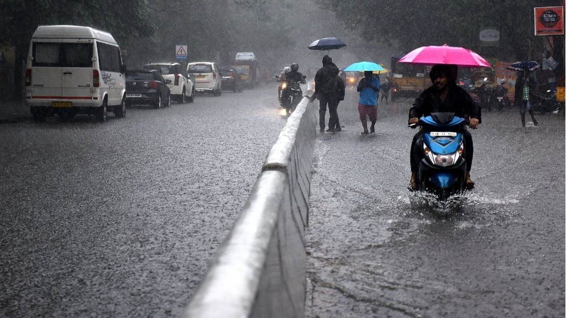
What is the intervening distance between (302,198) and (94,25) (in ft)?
74.1

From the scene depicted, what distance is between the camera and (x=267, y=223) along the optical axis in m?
3.34

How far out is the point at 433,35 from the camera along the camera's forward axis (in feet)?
133

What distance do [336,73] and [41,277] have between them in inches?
500

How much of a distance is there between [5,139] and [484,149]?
9.17 meters

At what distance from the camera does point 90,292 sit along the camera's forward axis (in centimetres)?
481

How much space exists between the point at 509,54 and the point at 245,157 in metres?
31.7

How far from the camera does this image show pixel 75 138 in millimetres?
15398

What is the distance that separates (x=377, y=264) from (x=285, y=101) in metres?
18.6

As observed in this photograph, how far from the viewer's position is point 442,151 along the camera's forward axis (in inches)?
288

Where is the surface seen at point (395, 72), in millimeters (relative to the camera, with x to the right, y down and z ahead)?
(5644, -4422, 39844)

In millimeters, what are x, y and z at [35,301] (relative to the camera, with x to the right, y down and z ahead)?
(-1478, 849, 4652)

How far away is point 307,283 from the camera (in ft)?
16.1

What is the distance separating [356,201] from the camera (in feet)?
26.9

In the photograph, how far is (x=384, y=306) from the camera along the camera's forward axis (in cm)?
446

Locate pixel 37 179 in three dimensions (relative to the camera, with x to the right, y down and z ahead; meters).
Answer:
(-3.11, 0.26, 9.85)

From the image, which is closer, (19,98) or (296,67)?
(296,67)

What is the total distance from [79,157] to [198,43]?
40613mm

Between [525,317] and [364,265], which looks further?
[364,265]

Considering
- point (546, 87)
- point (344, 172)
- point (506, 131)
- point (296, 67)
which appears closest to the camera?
point (344, 172)

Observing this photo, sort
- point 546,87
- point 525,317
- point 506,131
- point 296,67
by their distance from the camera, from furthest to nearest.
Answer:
point 546,87 → point 296,67 → point 506,131 → point 525,317

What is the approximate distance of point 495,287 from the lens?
485cm

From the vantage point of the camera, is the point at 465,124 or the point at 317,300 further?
the point at 465,124
